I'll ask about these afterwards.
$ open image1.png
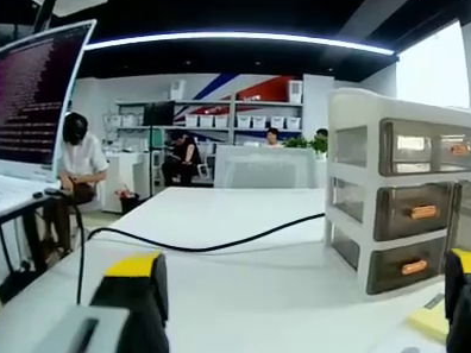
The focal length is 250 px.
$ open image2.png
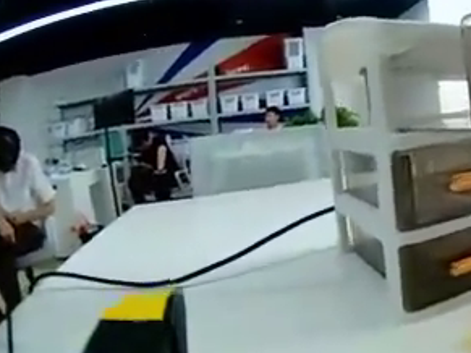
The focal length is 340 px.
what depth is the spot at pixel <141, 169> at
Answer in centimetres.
389.7 centimetres
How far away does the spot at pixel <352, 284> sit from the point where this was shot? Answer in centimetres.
31.3 centimetres
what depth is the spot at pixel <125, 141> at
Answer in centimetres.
365.0 centimetres
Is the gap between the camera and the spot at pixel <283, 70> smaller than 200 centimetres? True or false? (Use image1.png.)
False
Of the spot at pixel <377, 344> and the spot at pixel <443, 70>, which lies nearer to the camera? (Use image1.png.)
The spot at pixel <377, 344>
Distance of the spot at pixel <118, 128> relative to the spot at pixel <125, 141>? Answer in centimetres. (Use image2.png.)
16.8 centimetres
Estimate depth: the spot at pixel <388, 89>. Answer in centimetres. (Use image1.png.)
352.7 centimetres
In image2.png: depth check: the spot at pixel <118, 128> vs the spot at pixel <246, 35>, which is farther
The spot at pixel <246, 35>
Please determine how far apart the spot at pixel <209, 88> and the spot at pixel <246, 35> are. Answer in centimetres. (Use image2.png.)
98.2 centimetres
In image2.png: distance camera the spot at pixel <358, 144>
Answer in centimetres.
27.8 centimetres
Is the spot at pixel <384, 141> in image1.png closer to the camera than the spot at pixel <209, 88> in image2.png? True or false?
True
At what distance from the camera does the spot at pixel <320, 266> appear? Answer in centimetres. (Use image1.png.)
33.7 centimetres
